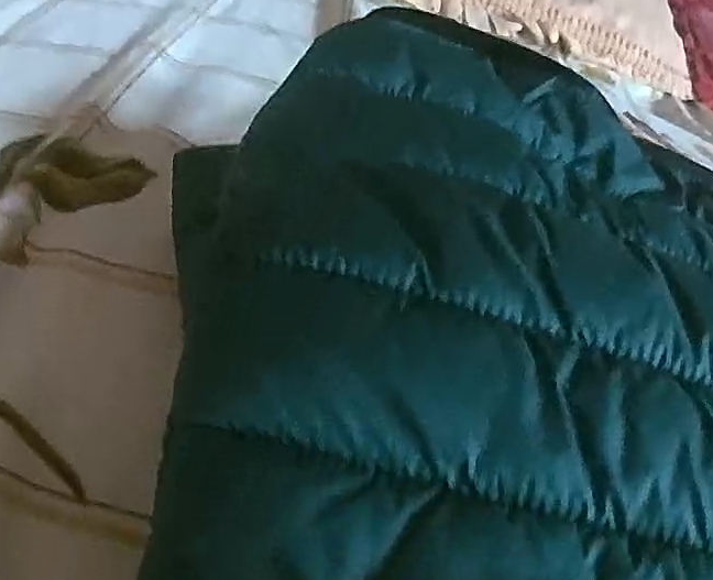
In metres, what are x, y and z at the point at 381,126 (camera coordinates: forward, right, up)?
(0.180, 0.007, 0.045)

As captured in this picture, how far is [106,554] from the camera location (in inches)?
6.16

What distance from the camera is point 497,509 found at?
115 mm

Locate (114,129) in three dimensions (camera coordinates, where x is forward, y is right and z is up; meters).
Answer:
(0.304, -0.113, 0.080)

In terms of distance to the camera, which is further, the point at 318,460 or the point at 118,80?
the point at 118,80

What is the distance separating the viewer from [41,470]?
0.168m

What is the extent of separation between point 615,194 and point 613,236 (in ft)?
0.118

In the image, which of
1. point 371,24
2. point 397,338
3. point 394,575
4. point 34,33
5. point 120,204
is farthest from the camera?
point 34,33

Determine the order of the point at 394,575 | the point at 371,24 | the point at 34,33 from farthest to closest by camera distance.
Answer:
1. the point at 34,33
2. the point at 371,24
3. the point at 394,575

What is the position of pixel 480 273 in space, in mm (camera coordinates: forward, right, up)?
(145, 27, 4)

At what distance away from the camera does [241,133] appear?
1.090 ft

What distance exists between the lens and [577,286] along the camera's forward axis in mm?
148

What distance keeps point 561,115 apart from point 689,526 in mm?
137

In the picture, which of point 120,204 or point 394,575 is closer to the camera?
point 394,575

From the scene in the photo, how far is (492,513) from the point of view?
11.4 cm

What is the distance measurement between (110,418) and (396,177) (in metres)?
0.107

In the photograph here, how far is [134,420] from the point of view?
190 millimetres

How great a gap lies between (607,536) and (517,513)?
0.062 ft

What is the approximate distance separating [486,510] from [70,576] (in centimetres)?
10.7

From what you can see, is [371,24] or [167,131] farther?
[167,131]

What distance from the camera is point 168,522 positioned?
110 millimetres

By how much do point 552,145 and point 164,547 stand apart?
158 millimetres

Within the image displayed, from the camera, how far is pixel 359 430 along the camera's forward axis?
12.0 cm
